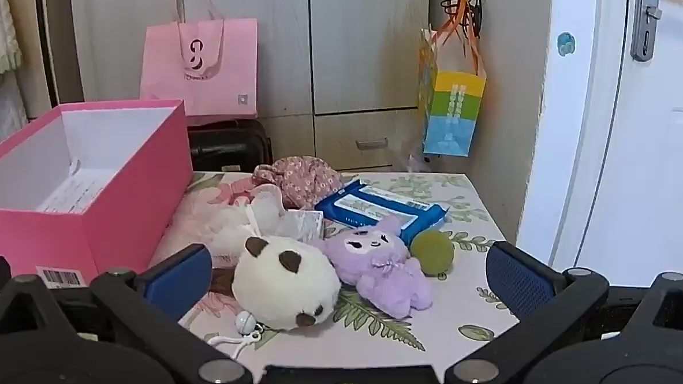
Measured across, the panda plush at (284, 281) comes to 8.2 centimetres.
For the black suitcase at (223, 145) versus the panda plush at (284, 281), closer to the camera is the panda plush.
